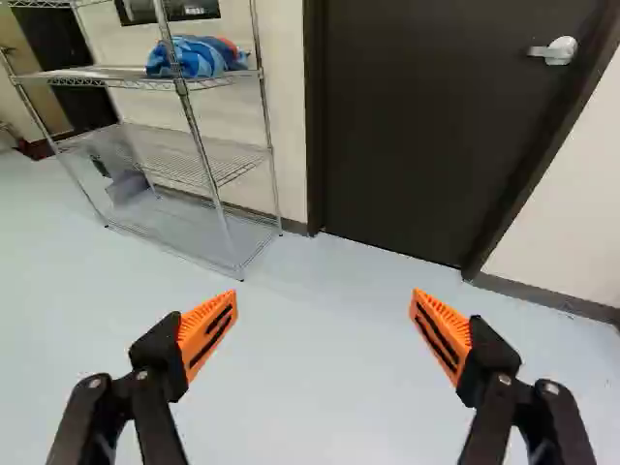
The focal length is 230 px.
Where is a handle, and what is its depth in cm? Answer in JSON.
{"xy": [557, 50], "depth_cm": 63.0}
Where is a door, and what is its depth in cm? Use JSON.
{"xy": [417, 126], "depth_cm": 91.0}
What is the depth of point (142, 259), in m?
1.298
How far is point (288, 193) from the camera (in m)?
1.322
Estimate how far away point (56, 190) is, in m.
1.875
